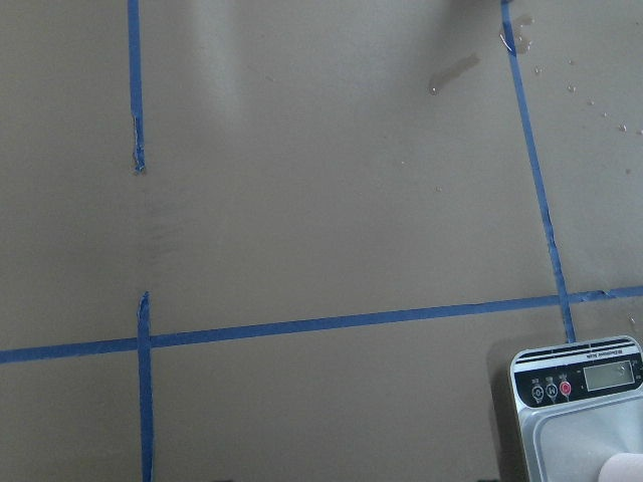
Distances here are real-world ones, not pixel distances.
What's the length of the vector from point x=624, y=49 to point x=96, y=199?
61.1cm

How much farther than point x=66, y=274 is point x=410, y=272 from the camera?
6.3cm

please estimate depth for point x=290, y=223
42.9cm

